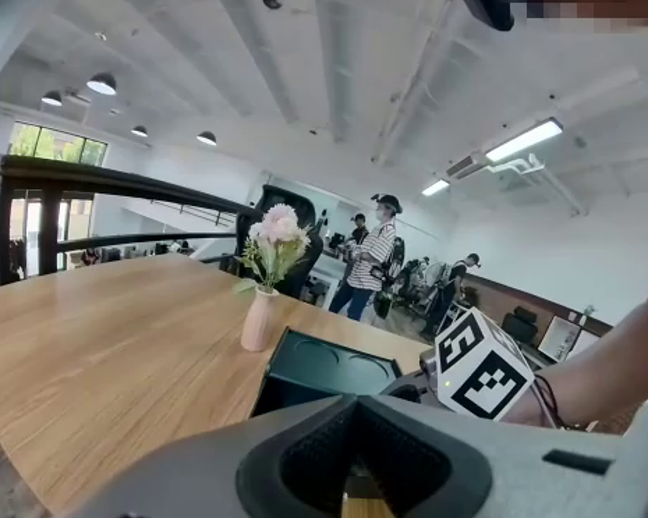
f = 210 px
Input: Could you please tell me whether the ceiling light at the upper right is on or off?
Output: The ceiling light at the upper right is on.
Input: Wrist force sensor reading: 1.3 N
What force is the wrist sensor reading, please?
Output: 1.3 N
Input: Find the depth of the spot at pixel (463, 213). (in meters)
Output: 5.08 metres
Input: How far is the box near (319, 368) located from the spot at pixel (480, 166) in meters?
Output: 3.54 metres
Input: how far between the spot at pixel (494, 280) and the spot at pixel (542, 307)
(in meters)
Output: 1.31 metres
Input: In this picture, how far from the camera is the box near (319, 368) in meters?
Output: 0.31 metres
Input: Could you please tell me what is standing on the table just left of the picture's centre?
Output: A pink vase with flowers
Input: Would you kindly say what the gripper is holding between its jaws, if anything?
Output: Nothing, as far as can be seen
